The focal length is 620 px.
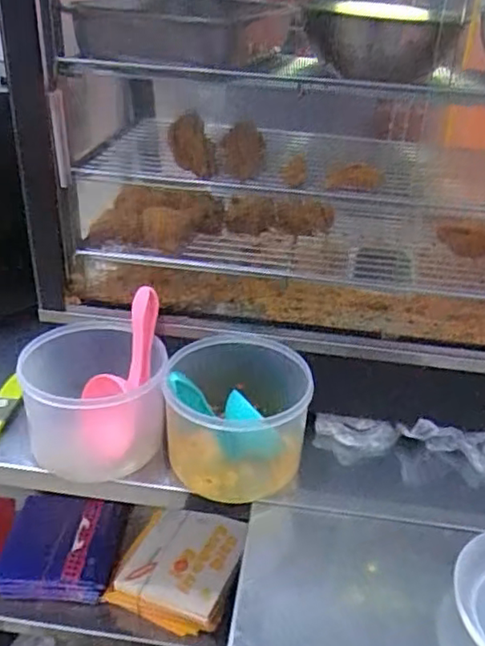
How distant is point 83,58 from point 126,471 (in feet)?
1.546

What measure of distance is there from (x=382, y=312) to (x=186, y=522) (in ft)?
1.614

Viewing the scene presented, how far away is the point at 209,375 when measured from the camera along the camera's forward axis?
0.769 metres

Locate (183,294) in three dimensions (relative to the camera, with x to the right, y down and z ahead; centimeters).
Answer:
(-8.0, -3.8, 83.6)

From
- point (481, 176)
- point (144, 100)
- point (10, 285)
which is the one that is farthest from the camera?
point (10, 285)

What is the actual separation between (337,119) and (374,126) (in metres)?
0.061

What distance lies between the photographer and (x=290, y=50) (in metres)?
0.810

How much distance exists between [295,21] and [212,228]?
285 mm

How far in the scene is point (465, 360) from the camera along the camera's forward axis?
2.426ft

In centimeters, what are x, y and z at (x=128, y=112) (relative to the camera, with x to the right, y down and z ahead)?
(-14.7, -27.2, 78.9)

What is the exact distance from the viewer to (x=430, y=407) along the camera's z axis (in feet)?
2.528

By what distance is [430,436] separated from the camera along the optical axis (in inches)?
30.79

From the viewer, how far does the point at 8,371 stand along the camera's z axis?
2.938 ft

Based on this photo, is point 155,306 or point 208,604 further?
point 208,604

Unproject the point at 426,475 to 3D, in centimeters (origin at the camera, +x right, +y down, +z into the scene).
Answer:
(23.8, 19.6, 79.8)

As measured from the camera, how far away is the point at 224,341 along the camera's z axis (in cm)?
76.5

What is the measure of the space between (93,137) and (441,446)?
2.038ft

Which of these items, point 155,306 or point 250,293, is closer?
point 155,306

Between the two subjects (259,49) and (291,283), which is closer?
(259,49)

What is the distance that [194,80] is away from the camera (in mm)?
717

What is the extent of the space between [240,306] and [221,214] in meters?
0.135

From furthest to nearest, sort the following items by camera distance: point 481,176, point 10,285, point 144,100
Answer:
point 10,285 → point 481,176 → point 144,100

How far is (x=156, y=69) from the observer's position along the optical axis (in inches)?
26.86
